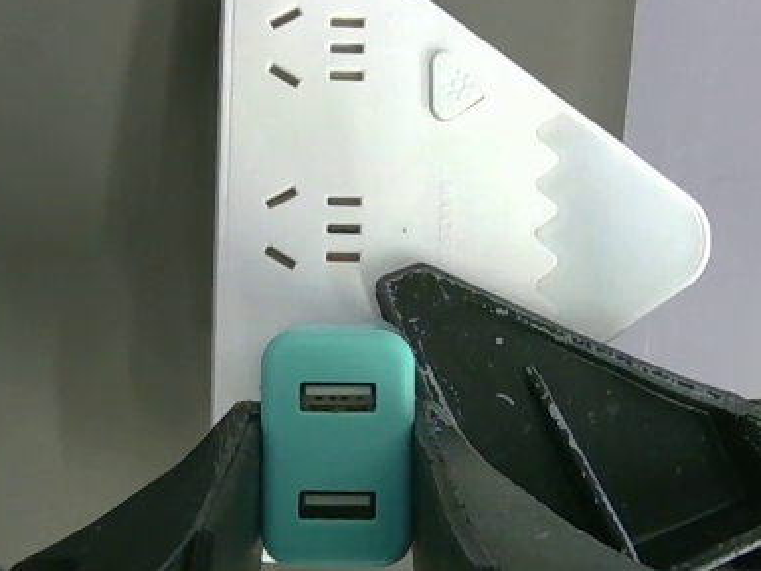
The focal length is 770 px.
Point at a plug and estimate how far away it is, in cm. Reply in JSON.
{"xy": [337, 384], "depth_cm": 12.4}
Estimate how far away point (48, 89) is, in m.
0.173
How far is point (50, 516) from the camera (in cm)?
19.3
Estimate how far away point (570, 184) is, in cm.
17.6
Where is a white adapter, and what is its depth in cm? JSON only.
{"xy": [390, 143], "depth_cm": 17.5}
